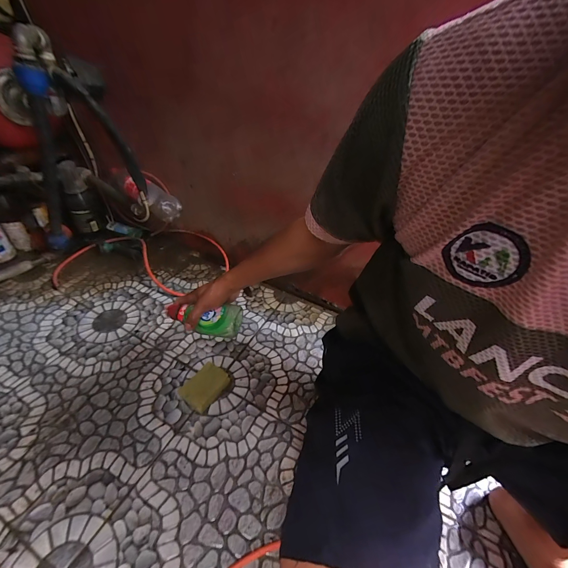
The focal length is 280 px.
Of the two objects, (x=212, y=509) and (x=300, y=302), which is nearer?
(x=212, y=509)

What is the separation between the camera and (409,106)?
16.7cm

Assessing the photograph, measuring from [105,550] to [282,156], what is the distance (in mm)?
919

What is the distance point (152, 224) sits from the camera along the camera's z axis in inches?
45.34

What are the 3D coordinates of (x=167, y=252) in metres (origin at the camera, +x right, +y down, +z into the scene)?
(-0.466, -0.125, 1.119)

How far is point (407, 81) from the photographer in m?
0.167

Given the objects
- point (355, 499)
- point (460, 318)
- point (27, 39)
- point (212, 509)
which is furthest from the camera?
point (27, 39)

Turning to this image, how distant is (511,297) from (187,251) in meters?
1.087

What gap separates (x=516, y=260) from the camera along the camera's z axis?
6.79 inches

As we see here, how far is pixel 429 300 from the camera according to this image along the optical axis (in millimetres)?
239

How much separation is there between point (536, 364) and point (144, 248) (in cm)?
116.2

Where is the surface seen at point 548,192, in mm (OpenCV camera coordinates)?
(139, -48, 146)

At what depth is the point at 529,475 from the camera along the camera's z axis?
1.183 feet

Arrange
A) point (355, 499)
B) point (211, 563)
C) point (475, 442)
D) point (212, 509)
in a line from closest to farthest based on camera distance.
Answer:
point (355, 499)
point (475, 442)
point (211, 563)
point (212, 509)

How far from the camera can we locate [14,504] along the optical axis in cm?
51.3

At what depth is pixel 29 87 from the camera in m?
0.730

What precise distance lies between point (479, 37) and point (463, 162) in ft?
0.197

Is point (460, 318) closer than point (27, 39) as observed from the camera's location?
Yes

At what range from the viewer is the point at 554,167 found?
0.142m

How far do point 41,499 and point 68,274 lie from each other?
70.5cm

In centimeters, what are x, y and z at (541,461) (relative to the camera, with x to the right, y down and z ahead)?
(32.2, 22.1, 34.9)

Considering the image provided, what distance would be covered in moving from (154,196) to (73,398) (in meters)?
0.668

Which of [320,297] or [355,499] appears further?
[320,297]
